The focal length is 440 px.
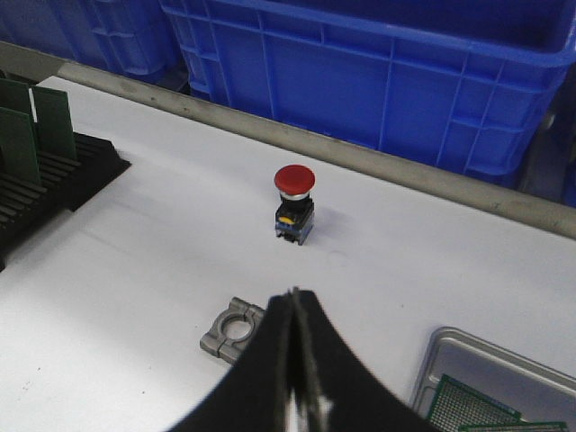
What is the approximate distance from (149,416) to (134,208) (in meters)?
0.231

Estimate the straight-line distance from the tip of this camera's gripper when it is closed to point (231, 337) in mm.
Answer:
277

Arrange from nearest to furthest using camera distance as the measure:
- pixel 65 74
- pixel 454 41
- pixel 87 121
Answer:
pixel 454 41, pixel 87 121, pixel 65 74

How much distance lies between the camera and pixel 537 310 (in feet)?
1.291

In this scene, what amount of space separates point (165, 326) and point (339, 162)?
27.2 cm

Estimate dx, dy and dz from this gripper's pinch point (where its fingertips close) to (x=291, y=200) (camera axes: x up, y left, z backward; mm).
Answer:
(37, -3, -299)

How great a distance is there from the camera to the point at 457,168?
1.552 ft

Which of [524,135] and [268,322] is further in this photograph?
[524,135]

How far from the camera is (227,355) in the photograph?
35.9 cm

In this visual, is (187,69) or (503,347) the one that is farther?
(187,69)

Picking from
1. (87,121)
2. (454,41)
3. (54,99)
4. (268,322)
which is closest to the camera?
(268,322)

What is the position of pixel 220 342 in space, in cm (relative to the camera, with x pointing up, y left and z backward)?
(-11.3, 5.3, -36.7)

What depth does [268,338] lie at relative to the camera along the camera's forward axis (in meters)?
0.089

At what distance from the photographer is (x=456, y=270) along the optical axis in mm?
426

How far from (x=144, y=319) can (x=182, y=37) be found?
32.5 cm

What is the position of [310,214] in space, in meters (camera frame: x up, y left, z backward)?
(-0.009, -0.025, -0.440)

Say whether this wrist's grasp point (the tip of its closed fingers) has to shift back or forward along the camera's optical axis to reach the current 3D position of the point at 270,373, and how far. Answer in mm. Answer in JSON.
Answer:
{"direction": "back", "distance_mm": 39}

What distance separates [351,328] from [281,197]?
13.4 centimetres

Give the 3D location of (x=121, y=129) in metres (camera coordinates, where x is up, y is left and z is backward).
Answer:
(0.104, 0.222, -0.602)

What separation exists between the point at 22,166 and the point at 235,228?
23.5 centimetres

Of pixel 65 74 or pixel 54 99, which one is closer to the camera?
pixel 54 99

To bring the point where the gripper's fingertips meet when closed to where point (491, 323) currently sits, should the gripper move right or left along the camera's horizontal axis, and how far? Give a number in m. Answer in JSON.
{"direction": "right", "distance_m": 0.175}

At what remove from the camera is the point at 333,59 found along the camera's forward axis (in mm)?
442

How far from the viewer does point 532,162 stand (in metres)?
0.468

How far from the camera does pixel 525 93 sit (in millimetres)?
375

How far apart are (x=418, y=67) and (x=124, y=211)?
1.106ft

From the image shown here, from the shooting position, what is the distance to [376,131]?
489mm
